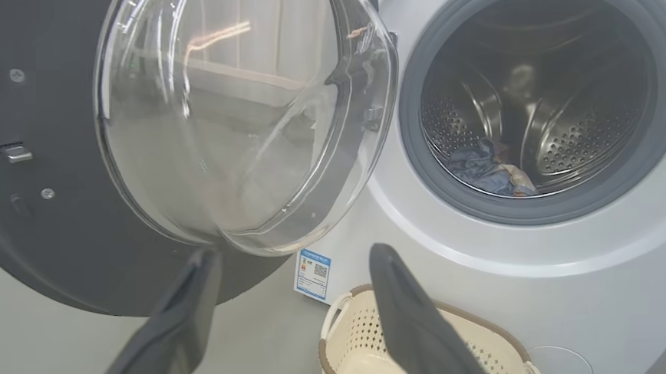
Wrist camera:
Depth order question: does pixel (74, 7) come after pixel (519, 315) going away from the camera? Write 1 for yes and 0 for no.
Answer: 0
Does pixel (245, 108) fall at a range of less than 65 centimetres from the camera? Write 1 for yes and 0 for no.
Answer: 1
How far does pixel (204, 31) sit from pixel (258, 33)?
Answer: 5 centimetres
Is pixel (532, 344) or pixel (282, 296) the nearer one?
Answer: pixel (532, 344)
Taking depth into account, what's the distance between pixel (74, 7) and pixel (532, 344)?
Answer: 68 centimetres
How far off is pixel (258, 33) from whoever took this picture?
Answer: 28 centimetres
